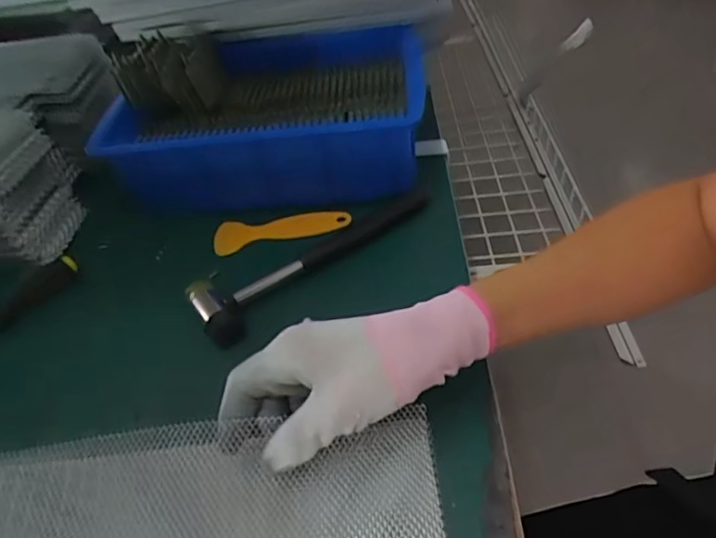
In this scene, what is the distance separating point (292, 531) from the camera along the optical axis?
11.78 inches

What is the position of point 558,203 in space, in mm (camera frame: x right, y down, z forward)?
(286, -93, 774)

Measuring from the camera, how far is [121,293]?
0.475 m

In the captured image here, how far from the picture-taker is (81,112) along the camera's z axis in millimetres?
576

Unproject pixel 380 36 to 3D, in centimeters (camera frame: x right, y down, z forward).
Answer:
(2.5, -25.3, 59.2)

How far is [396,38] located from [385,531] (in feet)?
1.619

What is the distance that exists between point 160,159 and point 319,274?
7.06 inches

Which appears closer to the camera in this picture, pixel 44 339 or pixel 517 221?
pixel 44 339

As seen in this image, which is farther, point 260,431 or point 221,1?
point 221,1

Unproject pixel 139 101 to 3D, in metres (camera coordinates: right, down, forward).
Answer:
(-0.214, -0.164, 0.532)

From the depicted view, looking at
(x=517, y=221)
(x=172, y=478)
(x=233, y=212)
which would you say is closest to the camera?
(x=172, y=478)

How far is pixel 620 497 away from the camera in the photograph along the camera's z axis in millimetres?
462

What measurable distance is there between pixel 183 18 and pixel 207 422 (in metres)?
0.457

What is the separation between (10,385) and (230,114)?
0.316 m

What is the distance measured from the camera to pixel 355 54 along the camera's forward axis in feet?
2.021

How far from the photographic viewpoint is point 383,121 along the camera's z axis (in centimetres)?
44.3

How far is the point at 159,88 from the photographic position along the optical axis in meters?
0.531

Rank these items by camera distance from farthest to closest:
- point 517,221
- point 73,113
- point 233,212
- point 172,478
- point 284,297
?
point 517,221 > point 73,113 > point 233,212 > point 284,297 > point 172,478

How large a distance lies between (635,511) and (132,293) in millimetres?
466

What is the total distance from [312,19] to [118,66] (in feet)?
0.667

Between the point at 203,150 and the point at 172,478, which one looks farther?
the point at 203,150

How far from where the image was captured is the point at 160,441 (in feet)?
1.045

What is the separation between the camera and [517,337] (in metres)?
0.337
